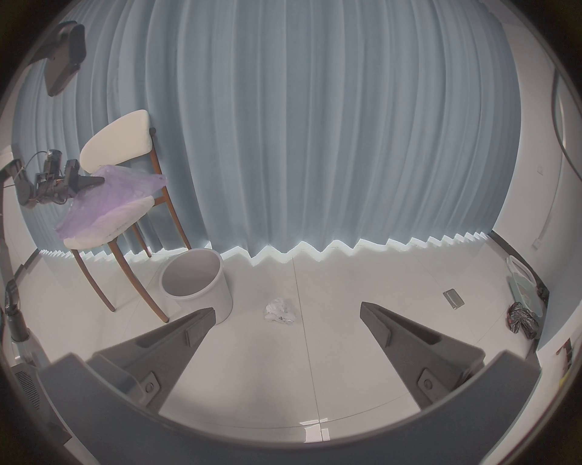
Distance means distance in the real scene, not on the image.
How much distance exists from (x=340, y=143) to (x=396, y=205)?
18.26 inches

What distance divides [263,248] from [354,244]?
0.516 m

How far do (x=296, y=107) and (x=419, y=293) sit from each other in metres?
0.979

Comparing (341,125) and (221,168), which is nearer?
(341,125)

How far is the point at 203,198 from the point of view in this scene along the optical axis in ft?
2.105

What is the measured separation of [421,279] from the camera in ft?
2.181

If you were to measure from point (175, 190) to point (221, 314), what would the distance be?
1.872ft

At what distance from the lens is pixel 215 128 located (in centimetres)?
53.2

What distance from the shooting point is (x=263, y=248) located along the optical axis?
85.4 cm

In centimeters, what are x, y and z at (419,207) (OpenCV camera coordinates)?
(73.9, -14.5, 74.0)

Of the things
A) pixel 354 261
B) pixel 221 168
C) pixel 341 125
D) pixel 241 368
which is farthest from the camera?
pixel 354 261

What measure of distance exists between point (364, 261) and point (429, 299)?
389mm

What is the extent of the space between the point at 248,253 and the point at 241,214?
26.0 centimetres

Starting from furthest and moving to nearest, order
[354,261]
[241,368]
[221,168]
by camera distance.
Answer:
[354,261] > [221,168] > [241,368]

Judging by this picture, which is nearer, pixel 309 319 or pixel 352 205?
pixel 309 319

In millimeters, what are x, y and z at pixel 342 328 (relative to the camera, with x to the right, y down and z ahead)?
(194, 359, 521)

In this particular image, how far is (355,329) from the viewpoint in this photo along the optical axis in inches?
20.15

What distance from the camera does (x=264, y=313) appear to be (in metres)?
0.576

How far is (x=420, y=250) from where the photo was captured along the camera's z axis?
0.849 m

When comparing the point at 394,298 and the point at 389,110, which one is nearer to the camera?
the point at 389,110

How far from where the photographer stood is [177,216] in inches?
25.93

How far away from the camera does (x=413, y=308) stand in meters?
0.548

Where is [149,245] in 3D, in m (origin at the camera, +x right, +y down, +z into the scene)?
(-0.890, 0.080, 0.782)
